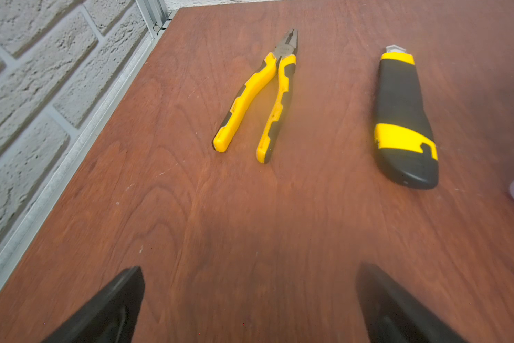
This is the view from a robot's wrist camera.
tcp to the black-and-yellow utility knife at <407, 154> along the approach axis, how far Roughly 7.7 centimeters.
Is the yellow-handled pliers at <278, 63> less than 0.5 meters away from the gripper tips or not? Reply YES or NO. YES.
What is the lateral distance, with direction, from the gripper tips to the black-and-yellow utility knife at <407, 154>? 10.8 centimeters right.
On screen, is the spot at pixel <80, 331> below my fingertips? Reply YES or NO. YES.
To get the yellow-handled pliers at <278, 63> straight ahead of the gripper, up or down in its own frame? Up.
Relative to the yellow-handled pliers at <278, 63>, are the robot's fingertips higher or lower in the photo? Lower.
